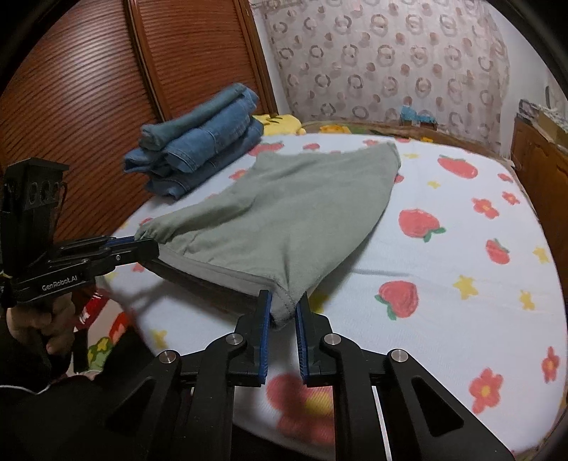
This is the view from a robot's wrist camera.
How far does the spot at pixel (92,253) lie from the point of view of this shot? (in centimeters) Number only.

12.6

How far does the spot at pixel (381,188) lie from the point of view of this shot? (in centimeters) Number only.

23.4

What's the camera depth reading for the spot at pixel (327,237)? (in centimeters) Number only.

17.1

Can you tell me which is farther away, the spot at pixel (225,325) or the spot at pixel (328,87)?

spot at pixel (328,87)

What is the distance between the camera and the spot at pixel (293,102)? (in centimeters) Number only.

198.5

